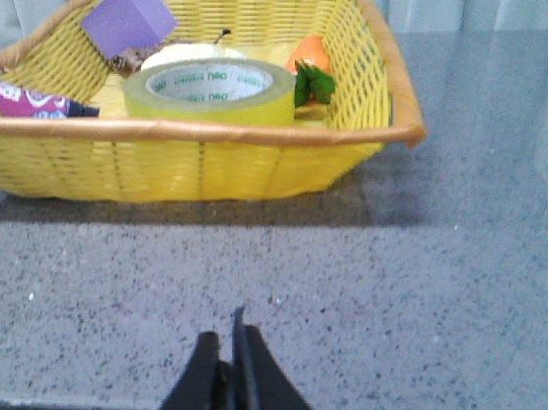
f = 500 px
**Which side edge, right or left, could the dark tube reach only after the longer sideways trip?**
right

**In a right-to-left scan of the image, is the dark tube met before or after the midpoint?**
after

